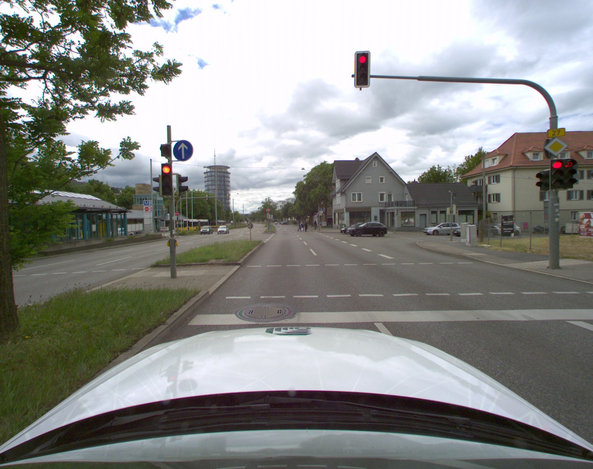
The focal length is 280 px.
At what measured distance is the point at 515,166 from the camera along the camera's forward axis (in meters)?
39.8

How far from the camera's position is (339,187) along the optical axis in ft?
157

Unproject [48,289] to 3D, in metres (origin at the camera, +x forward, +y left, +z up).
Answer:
(6.94, 6.41, -1.39)

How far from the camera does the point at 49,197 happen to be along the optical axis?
10.8 ft

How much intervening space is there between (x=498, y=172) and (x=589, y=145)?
493 inches

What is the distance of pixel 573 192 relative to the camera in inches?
1614

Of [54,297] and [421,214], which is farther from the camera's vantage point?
[421,214]

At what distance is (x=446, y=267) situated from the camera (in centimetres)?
937

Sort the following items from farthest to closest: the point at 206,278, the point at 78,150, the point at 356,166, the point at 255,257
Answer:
the point at 356,166, the point at 255,257, the point at 206,278, the point at 78,150

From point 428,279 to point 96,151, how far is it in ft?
25.0

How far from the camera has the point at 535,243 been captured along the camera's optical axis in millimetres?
14401

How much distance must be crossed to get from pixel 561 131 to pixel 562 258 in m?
4.35

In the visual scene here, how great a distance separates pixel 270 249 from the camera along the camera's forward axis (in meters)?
15.4

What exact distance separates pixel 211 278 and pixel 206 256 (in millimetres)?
3132

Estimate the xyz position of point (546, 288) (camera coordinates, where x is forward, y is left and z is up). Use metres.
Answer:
(6.54, -5.59, -1.18)

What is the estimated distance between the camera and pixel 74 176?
3918 millimetres

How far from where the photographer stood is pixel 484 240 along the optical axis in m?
17.5

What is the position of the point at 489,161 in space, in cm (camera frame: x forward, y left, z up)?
(4552, -3097, 1171)

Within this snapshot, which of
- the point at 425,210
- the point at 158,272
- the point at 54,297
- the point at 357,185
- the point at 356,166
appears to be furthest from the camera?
the point at 356,166

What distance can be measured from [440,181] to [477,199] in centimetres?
635

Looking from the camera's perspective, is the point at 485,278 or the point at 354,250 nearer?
the point at 485,278

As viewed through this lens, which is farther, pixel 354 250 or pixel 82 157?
pixel 354 250

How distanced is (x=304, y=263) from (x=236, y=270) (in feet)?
8.97
